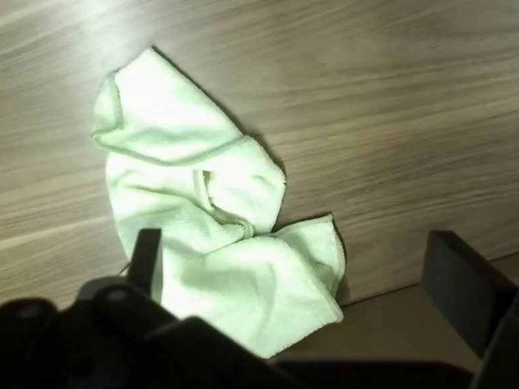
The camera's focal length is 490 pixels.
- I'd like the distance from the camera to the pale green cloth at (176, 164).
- 36.1 cm
